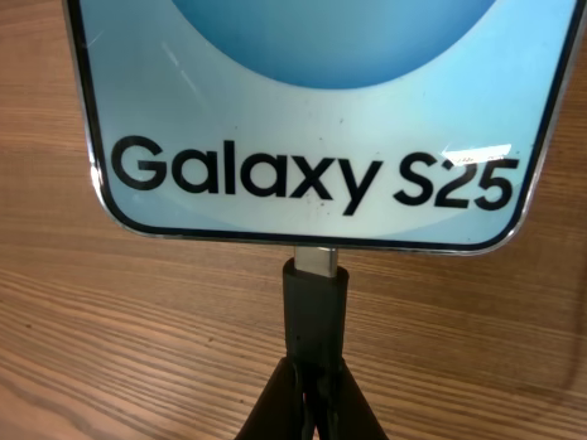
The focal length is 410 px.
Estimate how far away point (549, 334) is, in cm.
25.2
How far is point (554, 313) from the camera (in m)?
0.251
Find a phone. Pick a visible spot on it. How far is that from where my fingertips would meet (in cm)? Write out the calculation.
Where the fingertips would meet: pixel (311, 376), depth ≈ 9.5 cm
Phone: pixel (330, 121), depth ≈ 5.7 cm
Ahead = object depth − fingertip depth = 5.7 − 9.5 = -3.8 cm
Right of the fingertips ≈ 0.3 cm
Down from the fingertips ≈ -4.9 cm
Distance = √(ahead² + right² + down²) = √((-3.8)² + 0.3² + (-4.9)²) = 6.2 cm
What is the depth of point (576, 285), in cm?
24.7
